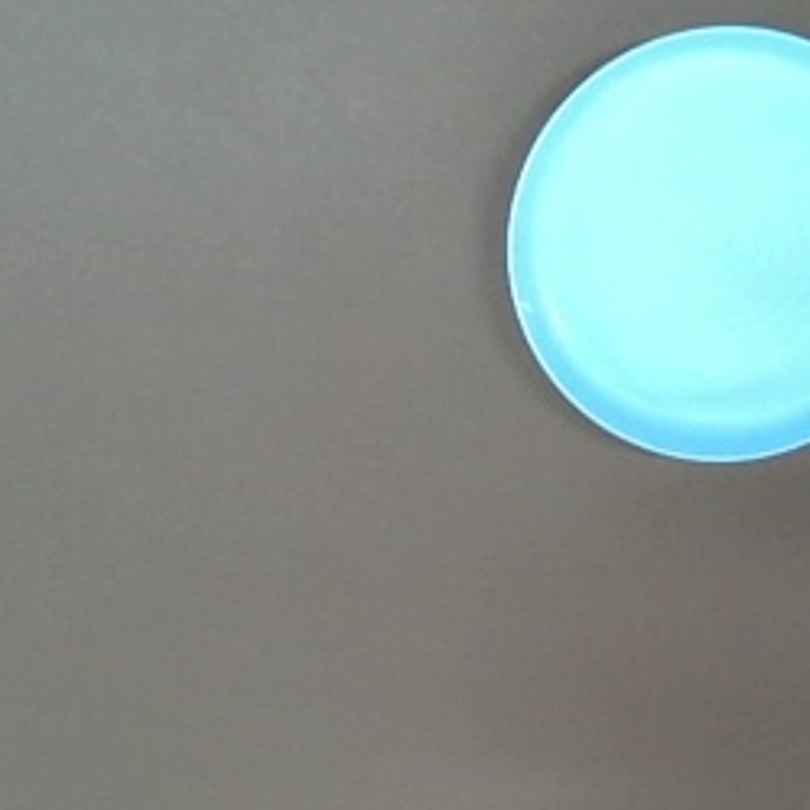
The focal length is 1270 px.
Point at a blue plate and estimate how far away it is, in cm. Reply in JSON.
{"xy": [727, 203], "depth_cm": 54.9}
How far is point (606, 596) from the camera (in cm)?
59.8
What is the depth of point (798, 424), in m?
0.563
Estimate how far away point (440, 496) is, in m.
0.591
